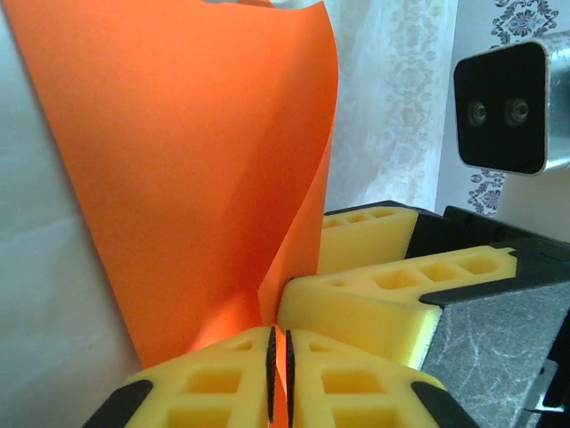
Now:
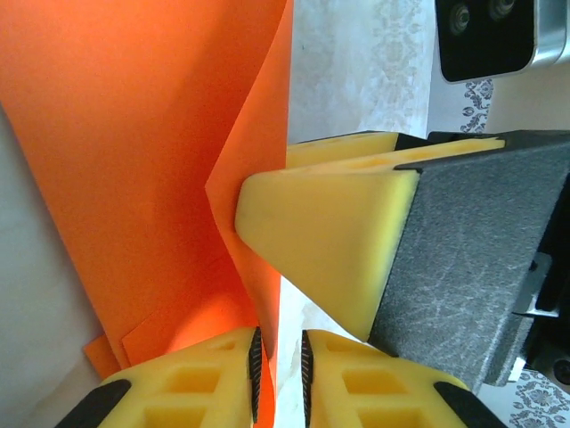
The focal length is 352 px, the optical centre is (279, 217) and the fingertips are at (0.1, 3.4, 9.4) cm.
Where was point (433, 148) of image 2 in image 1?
[451, 258]
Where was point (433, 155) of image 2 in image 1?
[452, 277]
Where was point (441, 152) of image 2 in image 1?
[458, 270]
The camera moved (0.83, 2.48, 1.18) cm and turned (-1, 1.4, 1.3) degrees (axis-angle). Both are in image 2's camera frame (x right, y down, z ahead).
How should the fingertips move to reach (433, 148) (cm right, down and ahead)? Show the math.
In image 1: (451, 258)
Lens distortion: small
With the camera's turn undone = (451, 258) rotated by (1, -1.4, -1.3) degrees = (441, 248)
Disparity in y = 248 - 148 = 100 px
Pixels from centre = 248 - 217 = 31 px
Depth = (focal length * move down - pixels from centre * move ahead) / disparity = (352 * 2.48 - 31 * 1.18) / 100 = (872.96 - 36.58) / 100 = 836.38 / 100 = 8.4 cm
Right of the camera = (x - centre x) * depth / focal length = (433 - 279) * 8.4 / 352 = 3.7 cm
Down from the camera = (y - centre y) * depth / focal length = (148 - 217) * 8.4 / 352 = -1.6 cm
Offset = (right, down, depth) - fingertips = (3.7, -1.6, 8.4) - (0.1, 3.4, 9.4) = (3.6, -5.0, -1.0) cm
Between the fingers? no
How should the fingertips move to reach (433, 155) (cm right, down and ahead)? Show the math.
In image 1: (452, 277)
Lens distortion: small
With the camera's turn undone = (452, 277) rotated by (1, -1.4, -1.3) degrees = (442, 266)
Disparity in y = 266 - 155 = 111 px
Pixels from centre = 266 - 217 = 49 px
Depth = (focal length * move down - pixels from centre * move ahead) / disparity = (352 * 2.48 - 49 * 1.18) / 111 = (872.96 - 57.82) / 111 = 815.14 / 111 = 7.3 cm
Right of the camera = (x - centre x) * depth / focal length = (433 - 279) * 7.3 / 352 = 3.2 cm
Down from the camera = (y - centre y) * depth / focal length = (155 - 217) * 7.3 / 352 = -1.3 cm
Offset = (right, down, depth) - fingertips = (3.2, -1.3, 7.3) - (0.1, 3.4, 9.4) = (3.1, -4.7, -2.1) cm
Between the fingers? no
